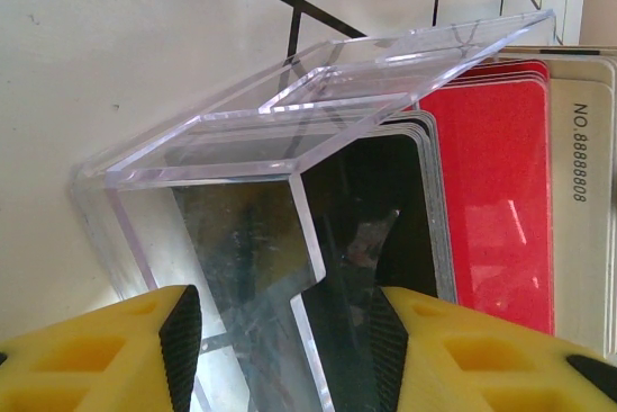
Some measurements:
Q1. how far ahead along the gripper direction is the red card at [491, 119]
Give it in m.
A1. 0.024 metres.

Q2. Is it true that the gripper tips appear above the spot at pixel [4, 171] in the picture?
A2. No.

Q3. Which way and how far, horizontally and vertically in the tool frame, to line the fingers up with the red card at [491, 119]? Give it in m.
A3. Right: 0.047 metres; up: 0.033 metres.

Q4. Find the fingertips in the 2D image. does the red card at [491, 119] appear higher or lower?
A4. Higher.

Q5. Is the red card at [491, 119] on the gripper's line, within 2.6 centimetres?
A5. No.

